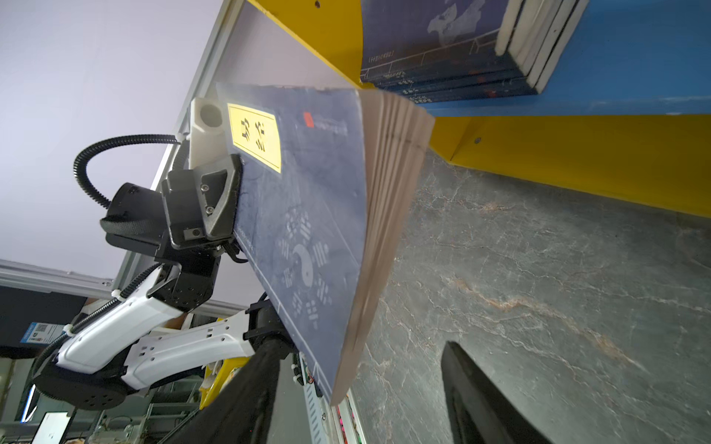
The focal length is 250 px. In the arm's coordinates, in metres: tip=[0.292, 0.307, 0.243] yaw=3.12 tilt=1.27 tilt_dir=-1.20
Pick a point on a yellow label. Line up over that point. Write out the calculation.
Yellow label: pixel (253, 124)
Going straight down, the gripper lands at: (564, 380)
Gap right in the picture ≈ -0.045 m
Gap up in the picture ≈ 0.132 m
Picture right, in the arm's axes = (cos(yaw), sin(yaw)) = (cos(3.12), sin(3.12)) = (-1.000, 0.022)
Picture up, in the arm's axes = (-sin(yaw), cos(yaw)) = (-0.022, -1.000)
Move = gap right · picture right + gap up · picture up = -0.045 · (-1.000, 0.022) + 0.132 · (-0.022, -1.000) = (0.042, -0.133) m
Target = tip + move = (0.292, 0.307) + (0.042, -0.133) = (0.334, 0.174) m
Distance to move = √(0.042² + (-0.133)²) = 0.139 m
Lined up before the move (within 0.02 m)? 0.139 ≥ 0.02, so no
